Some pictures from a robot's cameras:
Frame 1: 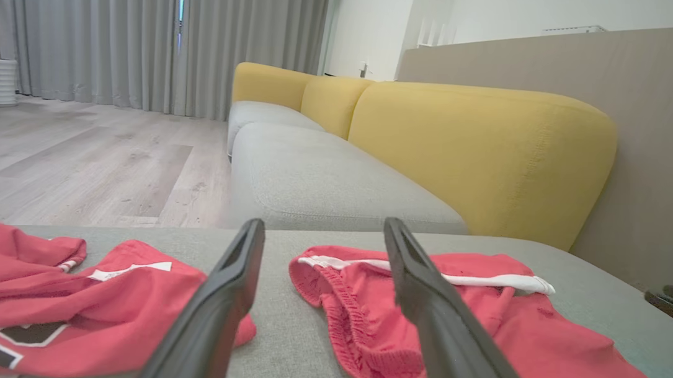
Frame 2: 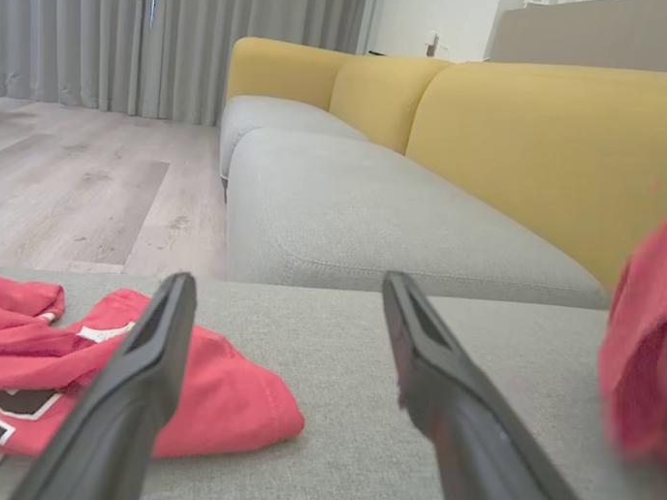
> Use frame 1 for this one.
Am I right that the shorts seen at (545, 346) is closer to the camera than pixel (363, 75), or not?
Yes.
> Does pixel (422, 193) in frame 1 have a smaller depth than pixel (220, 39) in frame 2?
Yes.
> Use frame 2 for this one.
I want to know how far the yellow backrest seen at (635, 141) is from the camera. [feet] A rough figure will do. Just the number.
3
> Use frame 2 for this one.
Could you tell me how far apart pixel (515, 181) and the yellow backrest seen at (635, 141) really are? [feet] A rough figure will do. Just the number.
1
